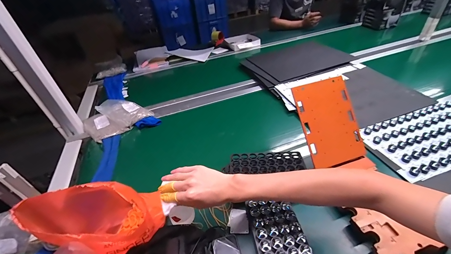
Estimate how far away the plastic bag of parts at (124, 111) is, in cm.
89.3
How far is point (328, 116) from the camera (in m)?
0.57
